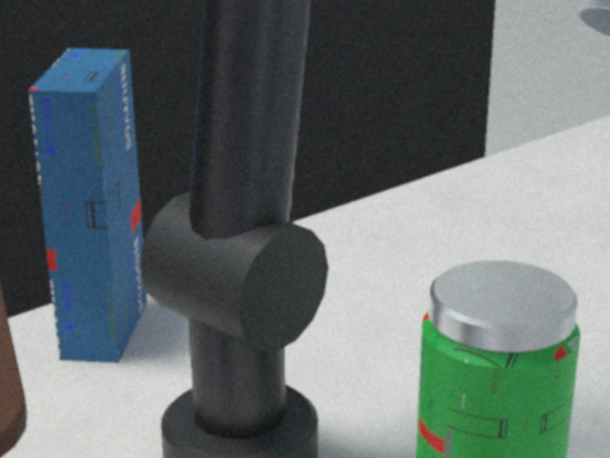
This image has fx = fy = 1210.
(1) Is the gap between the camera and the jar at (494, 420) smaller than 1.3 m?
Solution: Yes
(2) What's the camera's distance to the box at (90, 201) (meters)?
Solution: Looks like 0.747 m.
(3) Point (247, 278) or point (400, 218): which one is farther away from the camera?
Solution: Point (400, 218).
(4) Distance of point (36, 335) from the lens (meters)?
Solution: It's 0.828 m away.
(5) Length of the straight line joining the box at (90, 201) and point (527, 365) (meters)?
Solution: That's roughly 0.321 m.
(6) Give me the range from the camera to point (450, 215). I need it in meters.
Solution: About 1.011 m.
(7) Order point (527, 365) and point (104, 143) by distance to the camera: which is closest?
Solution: It's point (527, 365).
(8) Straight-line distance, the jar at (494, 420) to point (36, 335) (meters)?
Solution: My estimate is 0.389 m.
